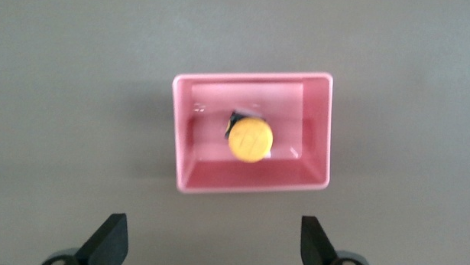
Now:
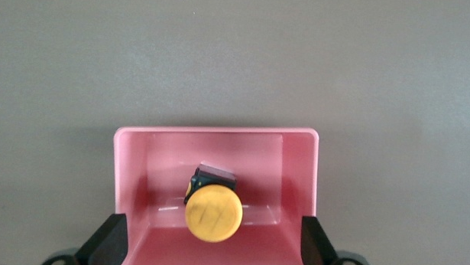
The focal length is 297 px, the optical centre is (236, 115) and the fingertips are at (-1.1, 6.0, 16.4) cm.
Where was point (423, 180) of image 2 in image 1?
[426, 122]
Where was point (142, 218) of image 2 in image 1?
[191, 151]
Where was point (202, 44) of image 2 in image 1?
[234, 9]
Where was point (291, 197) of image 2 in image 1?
[310, 135]
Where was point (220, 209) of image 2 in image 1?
[256, 136]
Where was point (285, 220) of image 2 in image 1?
[305, 153]
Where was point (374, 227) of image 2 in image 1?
[382, 163]
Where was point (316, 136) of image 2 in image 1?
[330, 80]
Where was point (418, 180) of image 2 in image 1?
[422, 122]
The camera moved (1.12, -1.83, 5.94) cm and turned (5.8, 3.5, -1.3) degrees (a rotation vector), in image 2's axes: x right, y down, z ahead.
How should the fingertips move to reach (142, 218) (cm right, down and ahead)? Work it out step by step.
In image 1: (191, 151)
Lens distortion: small
Without the rotation = (191, 151) rotated by (-5.8, -3.5, 1.3) degrees = (170, 181)
Disparity in y = 181 - 218 = -37 px
Pixels from centre = 181 - 115 = 66 px
Depth = (focal length × move down - pixels from centre × move ahead) / disparity = (297 × (-1.83) - 66 × 5.94) / (-37) = (-543.51 - 392.04) / (-37) = -935.55 / (-37) = 25.3 cm
Right of the camera ≈ -8.1 cm
Down from the camera ≈ 8.9 cm
From the fingertips = (right, down, depth) - fingertips = (-8.1, 8.9, 25.3) - (-1.1, 6.0, 16.4) = (-7.0, 2.9, 8.9) cm
Between the fingers? no
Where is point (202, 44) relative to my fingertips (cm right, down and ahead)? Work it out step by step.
In image 1: (234, 9)
Lens distortion: small
Without the rotation = (234, 9) rotated by (-5.8, -3.5, 1.3) degrees = (218, 41)
Disparity in x = 218 - 202 = 16 px
Pixels from centre = 218 - 236 = -18 px
Depth = (focal length × move right - pixels from centre × move ahead) / disparity = (297 × 1.12 - (-18) × 5.94) / 16 = (332.64 - (-106.92)) / 16 = 439.56 / 16 = 27.5 cm
Right of the camera = (x - centre x) × depth / focal length = (202 - 236) × 27.5 / 297 = -3.1 cm
Down from the camera = (y - centre y) × depth / focal length = (44 - 115) × 27.5 / 297 = -6.6 cm
From the fingertips = (right, down, depth) - fingertips = (-3.1, -6.6, 27.5) - (-1.1, 6.0, 16.4) = (-2.0, -12.6, 11.1) cm
Between the fingers? no
